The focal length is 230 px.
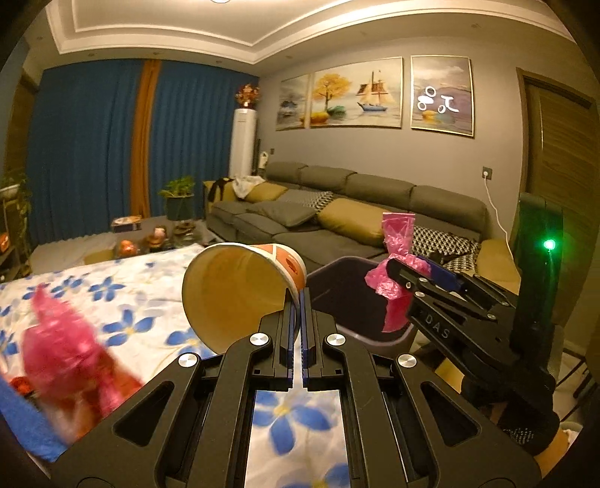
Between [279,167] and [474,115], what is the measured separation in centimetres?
233.7

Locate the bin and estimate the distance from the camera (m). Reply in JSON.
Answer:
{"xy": [338, 297], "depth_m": 0.524}

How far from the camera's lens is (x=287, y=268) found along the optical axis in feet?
0.400

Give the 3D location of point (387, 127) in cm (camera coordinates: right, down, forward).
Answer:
(85.4, -106.5, 187.0)

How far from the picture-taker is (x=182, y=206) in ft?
4.043

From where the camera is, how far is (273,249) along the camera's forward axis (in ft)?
0.441

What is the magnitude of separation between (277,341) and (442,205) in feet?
5.904

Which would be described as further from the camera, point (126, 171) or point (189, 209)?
point (126, 171)

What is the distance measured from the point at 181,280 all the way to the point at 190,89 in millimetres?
3318

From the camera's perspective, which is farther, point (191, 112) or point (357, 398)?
point (191, 112)

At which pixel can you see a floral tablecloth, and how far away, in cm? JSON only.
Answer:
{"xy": [124, 297], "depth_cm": 36.1}

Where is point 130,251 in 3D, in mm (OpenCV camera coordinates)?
(-867, 63, 956)

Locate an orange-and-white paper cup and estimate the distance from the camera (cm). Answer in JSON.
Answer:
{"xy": [240, 289], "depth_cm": 15.5}

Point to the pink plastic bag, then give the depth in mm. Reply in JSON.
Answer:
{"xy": [378, 279], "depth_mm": 204}

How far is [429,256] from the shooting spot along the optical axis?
1118 millimetres

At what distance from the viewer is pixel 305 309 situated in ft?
0.338

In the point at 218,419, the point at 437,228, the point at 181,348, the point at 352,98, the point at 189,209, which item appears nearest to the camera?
the point at 218,419

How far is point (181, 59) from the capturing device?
2.165 metres

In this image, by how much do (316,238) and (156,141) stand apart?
258.3cm

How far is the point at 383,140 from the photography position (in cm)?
192.8

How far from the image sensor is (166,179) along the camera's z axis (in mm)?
2755
